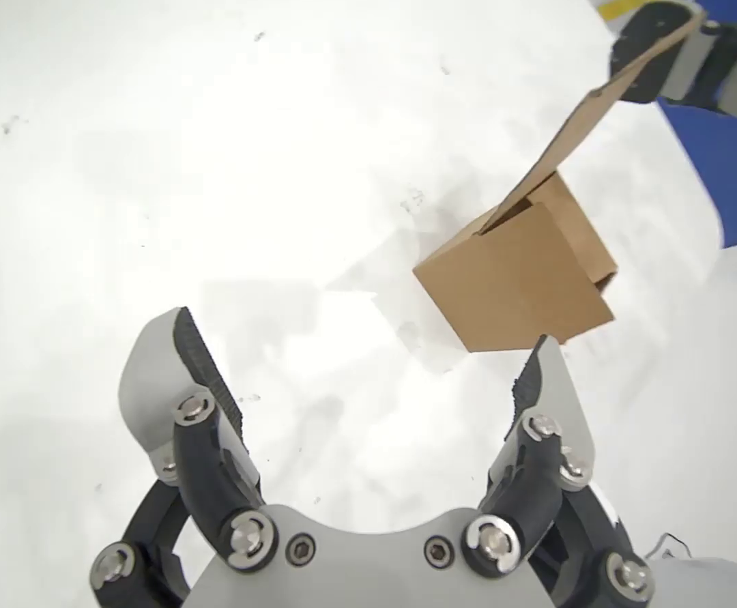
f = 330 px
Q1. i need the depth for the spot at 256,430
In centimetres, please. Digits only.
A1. 19.9

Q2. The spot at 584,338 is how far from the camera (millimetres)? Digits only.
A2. 300

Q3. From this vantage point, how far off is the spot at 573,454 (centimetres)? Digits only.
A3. 7.8

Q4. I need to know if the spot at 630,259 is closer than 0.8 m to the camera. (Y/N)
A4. Y

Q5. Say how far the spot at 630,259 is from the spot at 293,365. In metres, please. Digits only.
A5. 0.363

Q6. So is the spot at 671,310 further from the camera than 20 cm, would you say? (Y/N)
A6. Y

